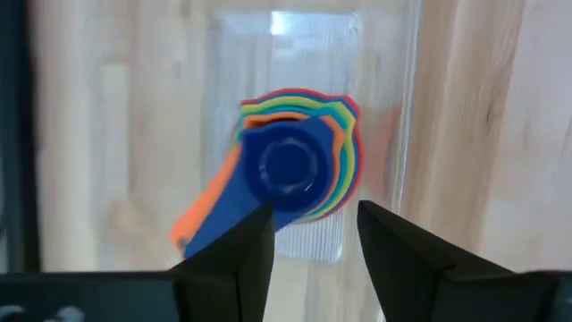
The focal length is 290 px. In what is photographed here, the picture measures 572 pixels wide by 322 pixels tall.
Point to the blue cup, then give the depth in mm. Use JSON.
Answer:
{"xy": [288, 165], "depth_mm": 159}

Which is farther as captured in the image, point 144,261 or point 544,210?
point 144,261

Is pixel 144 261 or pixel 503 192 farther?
pixel 144 261

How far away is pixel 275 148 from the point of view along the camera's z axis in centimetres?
16.1

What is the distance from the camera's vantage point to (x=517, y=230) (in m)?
0.22

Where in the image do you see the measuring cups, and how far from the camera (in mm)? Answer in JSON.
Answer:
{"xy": [342, 165], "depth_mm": 158}

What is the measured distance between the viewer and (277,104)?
0.17 meters

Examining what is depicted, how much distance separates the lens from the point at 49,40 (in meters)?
0.26

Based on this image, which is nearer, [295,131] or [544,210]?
[295,131]

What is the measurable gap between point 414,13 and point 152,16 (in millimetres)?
208

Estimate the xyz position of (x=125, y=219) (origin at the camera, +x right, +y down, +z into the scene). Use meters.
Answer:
(-0.152, 0.052, 0.268)

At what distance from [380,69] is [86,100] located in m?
0.26

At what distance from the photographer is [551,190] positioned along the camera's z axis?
0.692 feet

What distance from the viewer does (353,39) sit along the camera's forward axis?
21.8cm

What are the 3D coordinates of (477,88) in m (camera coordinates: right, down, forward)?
(0.138, -0.055, 0.210)

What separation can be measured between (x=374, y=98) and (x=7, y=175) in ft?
1.12

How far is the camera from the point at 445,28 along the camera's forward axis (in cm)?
20.8

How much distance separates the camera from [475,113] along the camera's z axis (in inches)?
8.35

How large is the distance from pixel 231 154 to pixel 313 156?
0.05m
